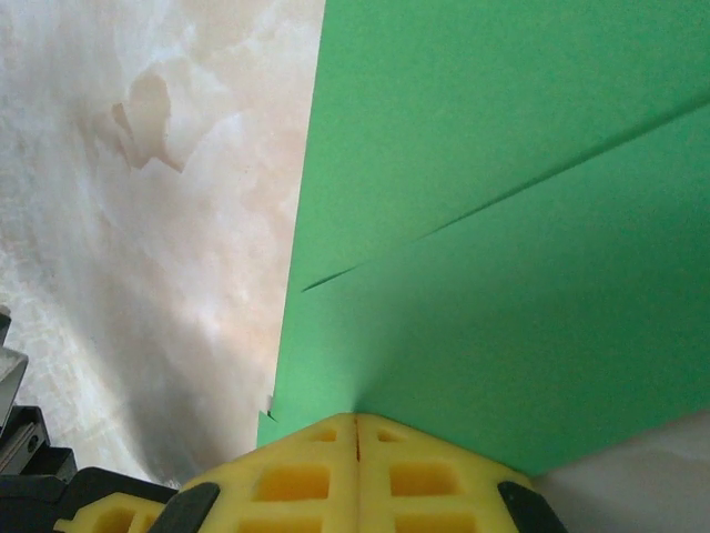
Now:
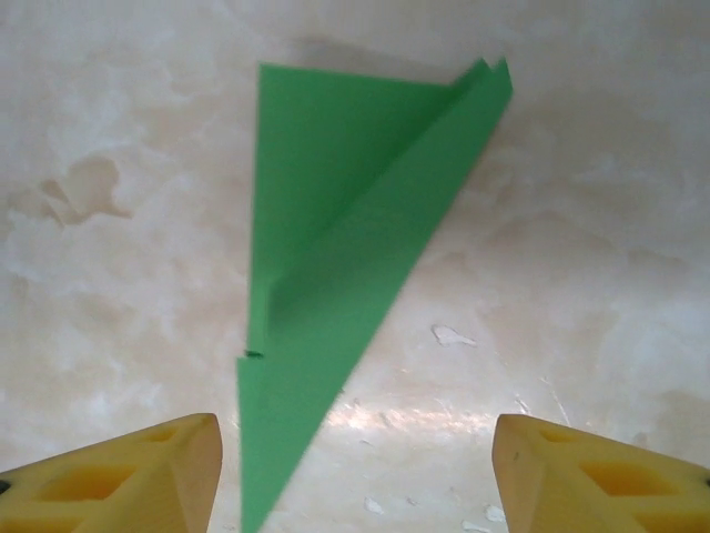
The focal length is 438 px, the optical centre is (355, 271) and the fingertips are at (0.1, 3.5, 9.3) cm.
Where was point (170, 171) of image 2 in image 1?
[218, 108]
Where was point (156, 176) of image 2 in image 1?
[205, 112]
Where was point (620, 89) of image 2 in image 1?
out of view
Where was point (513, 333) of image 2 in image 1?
out of view
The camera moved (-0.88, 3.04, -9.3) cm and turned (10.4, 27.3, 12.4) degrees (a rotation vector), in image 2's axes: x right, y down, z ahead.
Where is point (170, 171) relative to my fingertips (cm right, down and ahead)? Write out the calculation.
Same point in image 1: (218, 108)
Lens distortion: small
Corrected for the turn = (218, 108) rotated by (-10.4, -27.3, -12.4) degrees = (-97, 223)
Parallax in x = -97 - 170 = -267 px
Pixels from centre = -97 - 355 = -452 px
Depth = (focal length × move right - pixels from centre × move ahead) / parallax = (438 × (-0.88) - (-452) × (-9.3)) / (-267) = (-385.44 - 4203.6) / (-267) = -4589.04 / (-267) = 17.2 cm
Right of the camera = (x - centre x) × depth / focal length = (170 - 355) × 17.2 / 438 = -7.3 cm
Down from the camera = (y - centre y) × depth / focal length = (171 - 271) × 17.2 / 438 = -3.9 cm
From the fingertips = (right, down, depth) - fingertips = (-7.3, -3.9, 17.2) - (0.1, 3.5, 9.3) = (-7.4, -7.4, 7.9) cm
Would the fingertips close on that exact spot? no
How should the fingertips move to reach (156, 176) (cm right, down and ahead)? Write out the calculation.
Same point in image 1: (205, 112)
Lens distortion: small
Corrected for the turn = (205, 112) rotated by (-10.4, -27.3, -12.4) degrees = (-120, 230)
Parallax in x = -120 - 156 = -276 px
Pixels from centre = -120 - 355 = -475 px
Depth = (focal length × move right - pixels from centre × move ahead) / parallax = (438 × (-0.88) - (-475) × (-9.3)) / (-276) = (-385.44 - 4417.5) / (-276) = -4802.94 / (-276) = 17.4 cm
Right of the camera = (x - centre x) × depth / focal length = (156 - 355) × 17.4 / 438 = -7.9 cm
Down from the camera = (y - centre y) × depth / focal length = (176 - 271) × 17.4 / 438 = -3.8 cm
From the fingertips = (right, down, depth) - fingertips = (-7.9, -3.8, 17.4) - (0.1, 3.5, 9.3) = (-8.0, -7.3, 8.1) cm
Would the fingertips close on that exact spot? no
